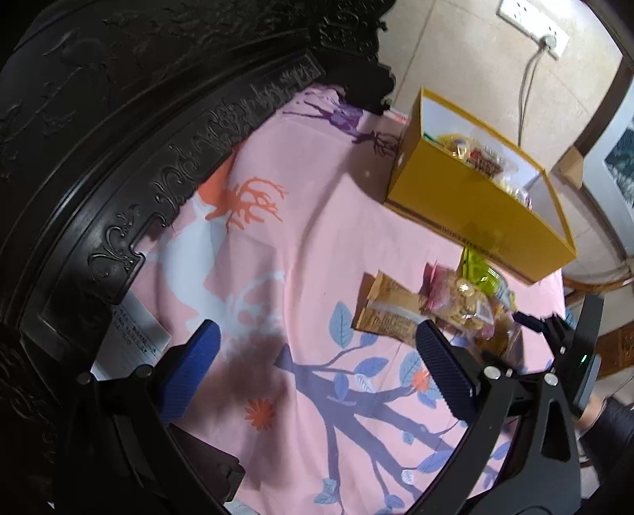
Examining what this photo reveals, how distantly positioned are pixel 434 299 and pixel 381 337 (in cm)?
6.9

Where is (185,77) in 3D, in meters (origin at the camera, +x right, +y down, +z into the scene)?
(-0.133, -0.178, 0.171)

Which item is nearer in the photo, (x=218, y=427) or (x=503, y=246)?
(x=218, y=427)

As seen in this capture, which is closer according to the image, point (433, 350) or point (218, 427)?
point (433, 350)

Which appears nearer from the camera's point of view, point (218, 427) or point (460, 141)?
point (218, 427)

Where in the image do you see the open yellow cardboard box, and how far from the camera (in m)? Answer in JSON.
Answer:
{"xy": [472, 206], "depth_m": 0.256}

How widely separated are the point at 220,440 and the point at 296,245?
0.221m

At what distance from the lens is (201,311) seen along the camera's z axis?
8.57 inches

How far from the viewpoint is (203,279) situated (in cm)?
23.3

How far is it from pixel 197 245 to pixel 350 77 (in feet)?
1.461

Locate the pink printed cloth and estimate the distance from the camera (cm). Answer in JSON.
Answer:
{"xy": [277, 246], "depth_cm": 24.9}

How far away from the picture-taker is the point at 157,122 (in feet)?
0.557

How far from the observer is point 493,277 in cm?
26.4

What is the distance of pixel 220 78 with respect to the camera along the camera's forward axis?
0.721 feet

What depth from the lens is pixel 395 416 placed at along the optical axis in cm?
19.8

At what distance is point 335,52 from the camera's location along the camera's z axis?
0.372 m

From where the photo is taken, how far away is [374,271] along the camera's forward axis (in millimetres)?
275

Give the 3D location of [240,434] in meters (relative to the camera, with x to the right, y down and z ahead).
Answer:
(-0.069, 0.166, 0.167)

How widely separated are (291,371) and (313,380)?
1.17 inches
